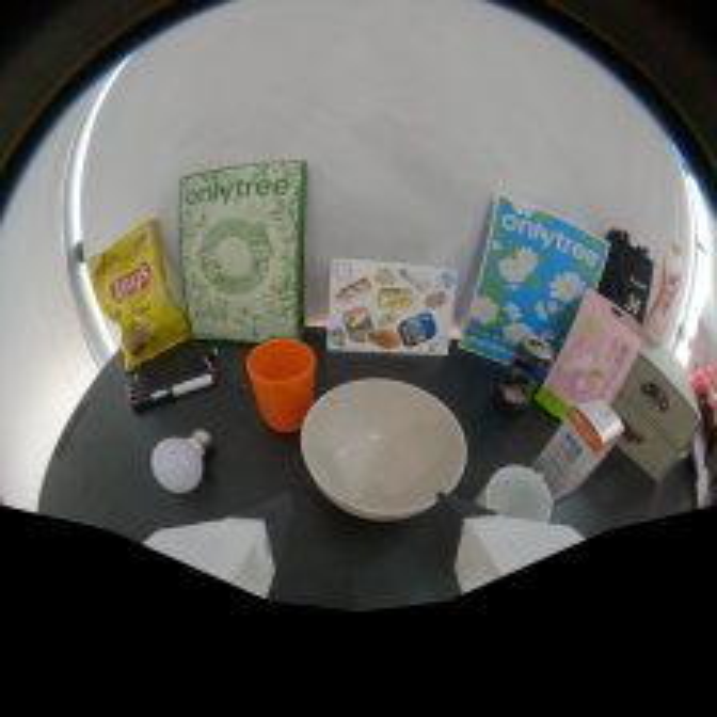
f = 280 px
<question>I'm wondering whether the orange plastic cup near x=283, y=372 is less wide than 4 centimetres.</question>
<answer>no</answer>
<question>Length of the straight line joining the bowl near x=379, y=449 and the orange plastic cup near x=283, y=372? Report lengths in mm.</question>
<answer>roughly 148 millimetres</answer>
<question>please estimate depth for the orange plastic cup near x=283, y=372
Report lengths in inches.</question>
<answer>It's roughly 13.3 inches from the lens.</answer>
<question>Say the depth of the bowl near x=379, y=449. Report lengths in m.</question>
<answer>About 0.304 metres.</answer>
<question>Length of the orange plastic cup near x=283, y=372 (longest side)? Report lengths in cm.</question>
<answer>About 10.4 centimetres.</answer>
